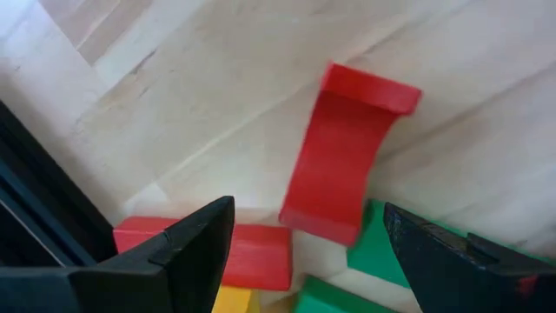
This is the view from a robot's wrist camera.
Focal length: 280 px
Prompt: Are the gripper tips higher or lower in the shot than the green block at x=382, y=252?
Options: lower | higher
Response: higher

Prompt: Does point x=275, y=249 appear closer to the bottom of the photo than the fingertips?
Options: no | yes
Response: yes

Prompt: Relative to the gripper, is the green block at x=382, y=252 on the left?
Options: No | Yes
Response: No

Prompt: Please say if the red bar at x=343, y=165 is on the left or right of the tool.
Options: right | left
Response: right

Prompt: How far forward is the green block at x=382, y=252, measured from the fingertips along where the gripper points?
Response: 9 mm.

